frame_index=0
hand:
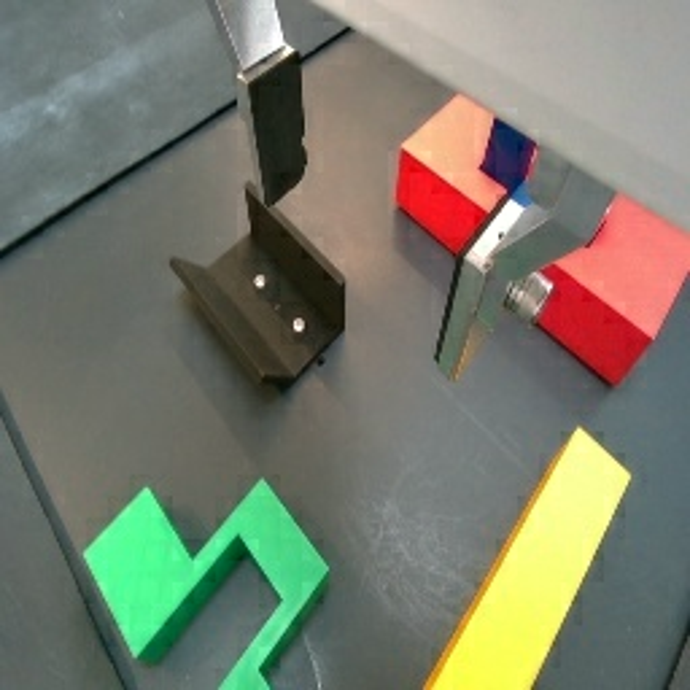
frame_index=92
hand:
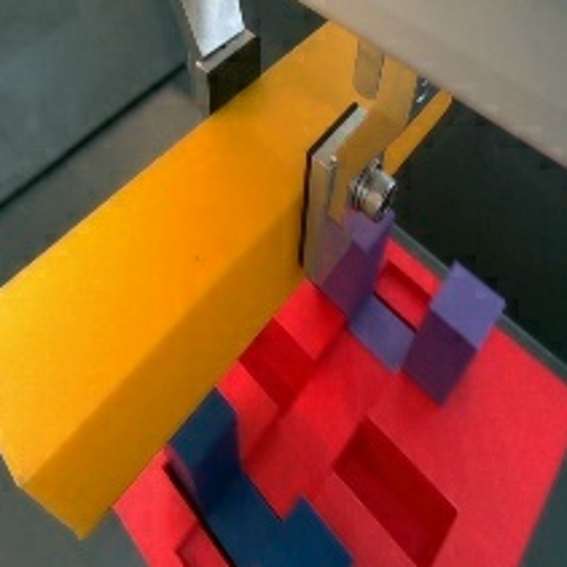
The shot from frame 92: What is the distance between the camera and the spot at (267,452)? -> 254 mm.
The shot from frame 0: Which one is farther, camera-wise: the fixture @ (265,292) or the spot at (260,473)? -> The fixture @ (265,292).
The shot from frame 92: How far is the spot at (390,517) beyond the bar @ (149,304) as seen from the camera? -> 182 mm.
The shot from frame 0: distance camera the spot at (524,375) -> 341 mm.
